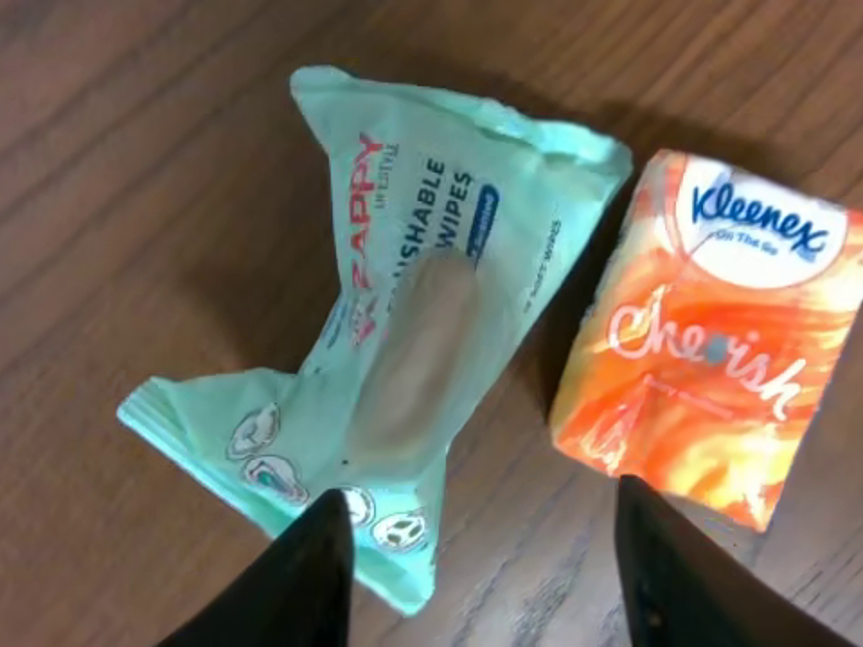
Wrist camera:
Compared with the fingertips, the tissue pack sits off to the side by 5.7 cm right.
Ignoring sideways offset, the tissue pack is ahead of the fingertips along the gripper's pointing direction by 4.9 cm.
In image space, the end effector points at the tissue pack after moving up.
